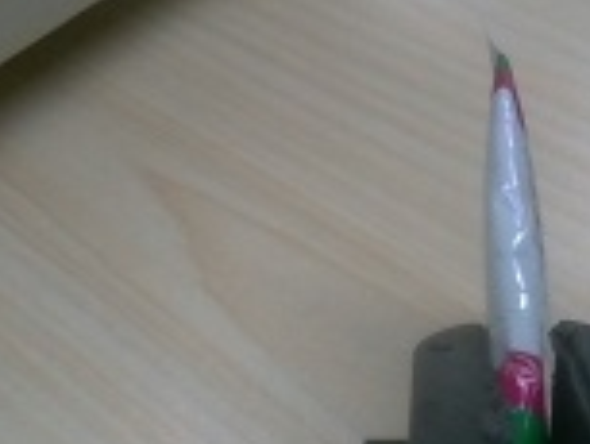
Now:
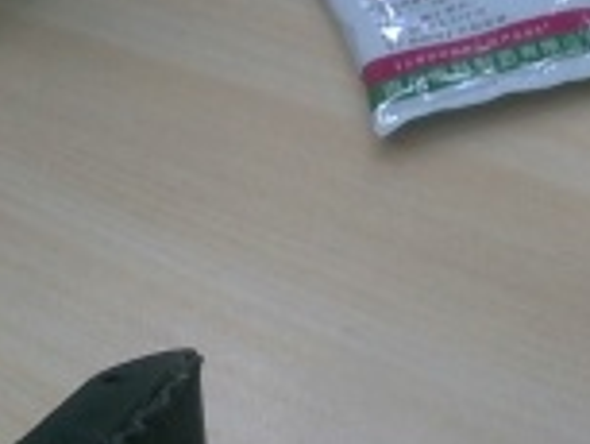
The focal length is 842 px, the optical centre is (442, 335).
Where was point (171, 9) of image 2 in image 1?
[0, 353]
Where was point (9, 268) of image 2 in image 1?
out of view
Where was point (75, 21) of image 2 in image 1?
out of view
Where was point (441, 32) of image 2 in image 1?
out of view
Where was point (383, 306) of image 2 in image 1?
out of view
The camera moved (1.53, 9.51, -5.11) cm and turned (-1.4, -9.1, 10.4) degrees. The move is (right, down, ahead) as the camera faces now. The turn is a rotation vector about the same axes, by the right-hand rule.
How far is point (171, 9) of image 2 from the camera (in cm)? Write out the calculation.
Match in image 1: (0, 353)
Lens distortion: small
With the camera's turn undone = (0, 353) rotated by (1.4, 9.1, -10.4) degrees = (166, 395)
Disparity in y = 395 - 9 = 386 px
Pixels from centre = 395 - 335 = 60 px
Depth = (focal length × move down - pixels from centre × move ahead) / disparity = (842 × 9.51 - 60 × (-5.11)) / 386 = (8007.42 - (-306.6)) / 386 = 8314.02 / 386 = 21.5 cm
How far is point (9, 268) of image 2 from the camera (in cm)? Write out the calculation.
Match in image 1: out of view, so can't triangulate
Depth by eye ≈ 16.6 cm
